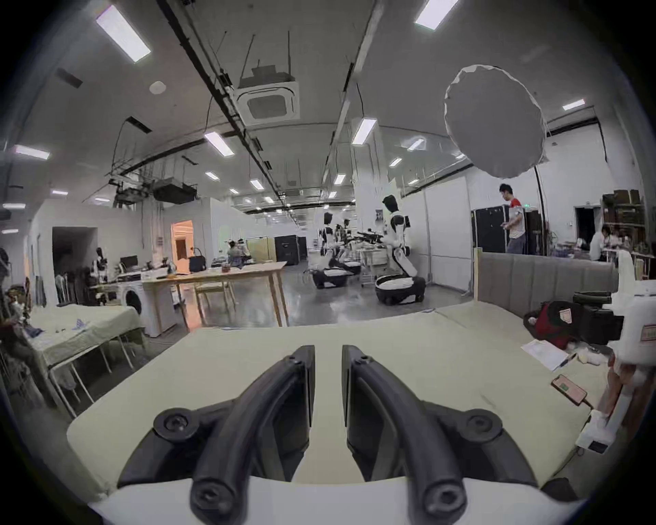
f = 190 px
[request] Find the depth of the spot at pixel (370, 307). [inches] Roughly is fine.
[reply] about 103 inches
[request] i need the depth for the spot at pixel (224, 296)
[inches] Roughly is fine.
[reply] about 107 inches
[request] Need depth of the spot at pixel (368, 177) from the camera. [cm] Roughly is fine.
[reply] about 577 centimeters
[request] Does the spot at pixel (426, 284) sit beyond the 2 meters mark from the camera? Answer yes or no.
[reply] yes
